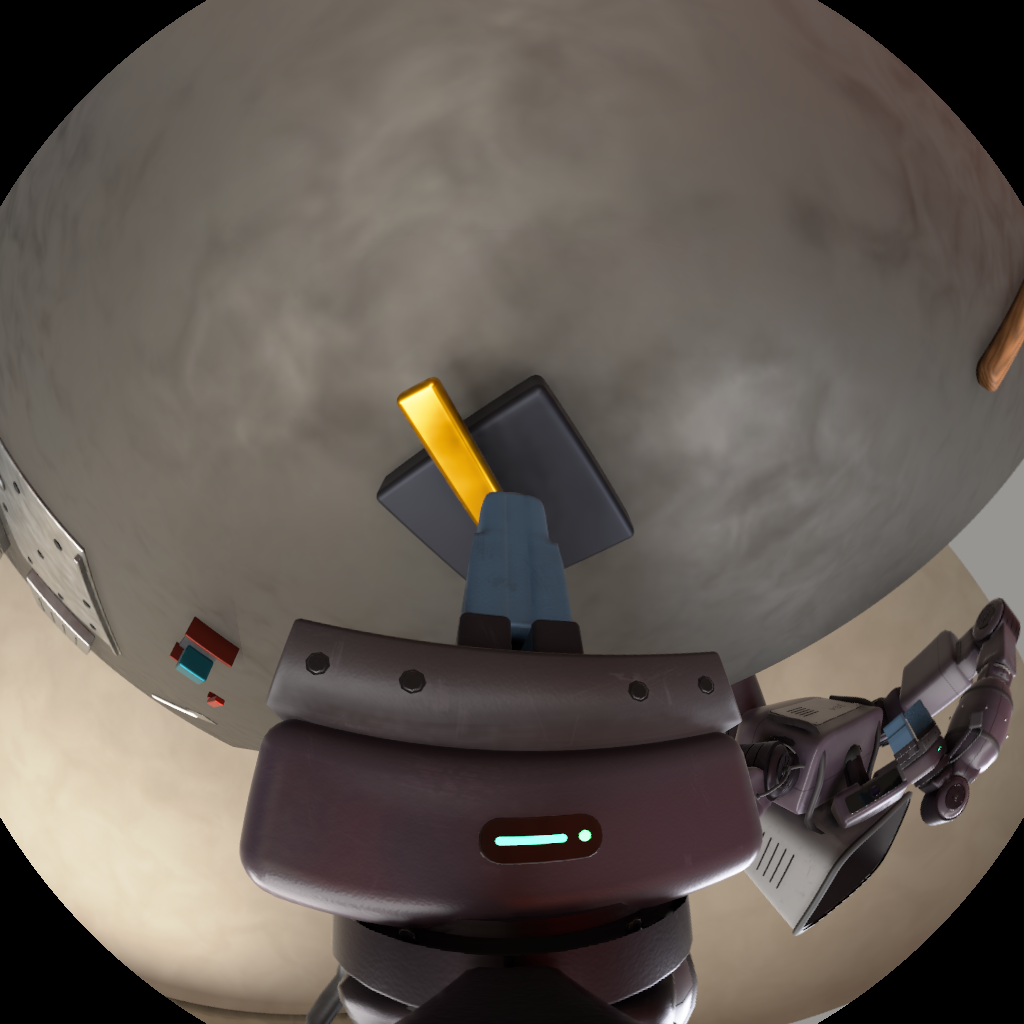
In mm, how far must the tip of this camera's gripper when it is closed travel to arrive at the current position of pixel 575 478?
51

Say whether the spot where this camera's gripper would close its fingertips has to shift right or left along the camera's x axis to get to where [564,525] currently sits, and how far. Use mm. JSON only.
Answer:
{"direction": "right", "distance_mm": 29}

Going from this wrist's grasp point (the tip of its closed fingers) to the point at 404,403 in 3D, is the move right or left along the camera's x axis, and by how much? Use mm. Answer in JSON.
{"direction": "left", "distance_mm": 36}

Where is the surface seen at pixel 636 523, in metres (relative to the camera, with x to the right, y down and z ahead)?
(0.074, 0.007, 0.204)

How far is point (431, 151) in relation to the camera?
0.087 metres

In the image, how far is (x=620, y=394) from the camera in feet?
0.511

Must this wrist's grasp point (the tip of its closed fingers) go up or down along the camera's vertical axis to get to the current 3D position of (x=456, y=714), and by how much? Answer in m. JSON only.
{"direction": "down", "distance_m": 0.026}

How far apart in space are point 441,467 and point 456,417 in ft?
0.071

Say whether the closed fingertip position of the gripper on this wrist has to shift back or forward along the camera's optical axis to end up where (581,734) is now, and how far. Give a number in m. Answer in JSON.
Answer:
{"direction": "back", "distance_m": 0.077}

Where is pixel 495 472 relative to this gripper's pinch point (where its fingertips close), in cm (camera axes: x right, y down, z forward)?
(-0.5, -2.6, 3.1)

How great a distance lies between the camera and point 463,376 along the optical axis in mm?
151

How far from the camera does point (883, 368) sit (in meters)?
0.127

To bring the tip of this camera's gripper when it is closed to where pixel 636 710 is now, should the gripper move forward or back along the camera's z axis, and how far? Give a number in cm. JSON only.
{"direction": "back", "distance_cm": 7.2}

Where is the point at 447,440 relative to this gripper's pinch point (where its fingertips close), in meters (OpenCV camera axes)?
(-0.021, -0.035, -0.002)

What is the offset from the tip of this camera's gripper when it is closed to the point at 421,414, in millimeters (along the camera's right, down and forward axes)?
(-30, -43, -8)

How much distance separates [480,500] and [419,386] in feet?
0.172

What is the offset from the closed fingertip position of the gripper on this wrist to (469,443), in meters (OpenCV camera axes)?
(-0.013, -0.034, 0.000)

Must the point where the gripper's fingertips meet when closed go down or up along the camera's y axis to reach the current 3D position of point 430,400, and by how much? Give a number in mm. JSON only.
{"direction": "up", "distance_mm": 47}

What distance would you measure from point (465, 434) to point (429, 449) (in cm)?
1.5

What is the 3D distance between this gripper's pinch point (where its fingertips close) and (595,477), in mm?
58
